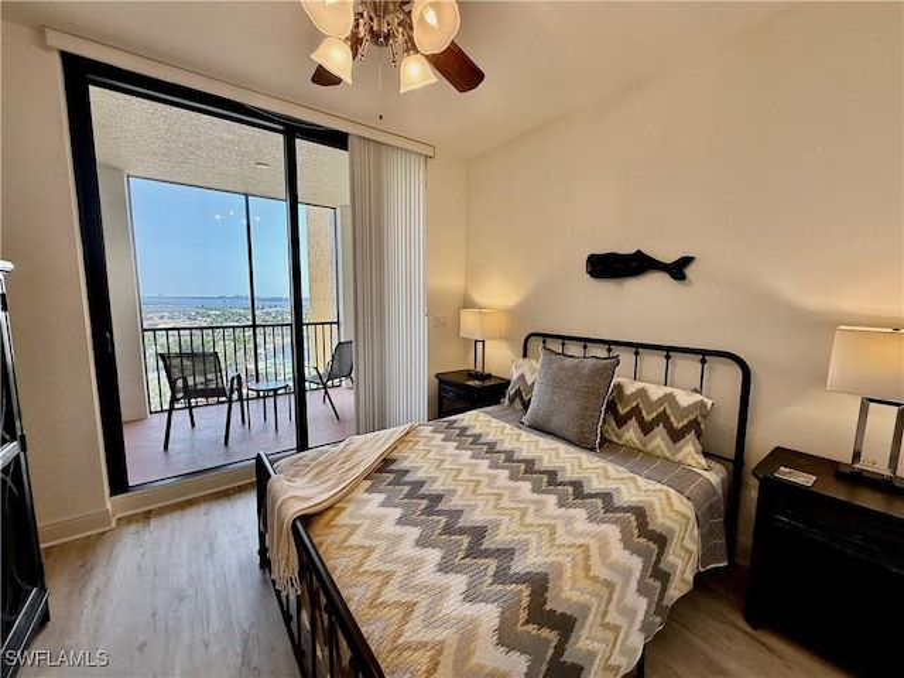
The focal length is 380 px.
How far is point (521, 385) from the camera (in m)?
2.59
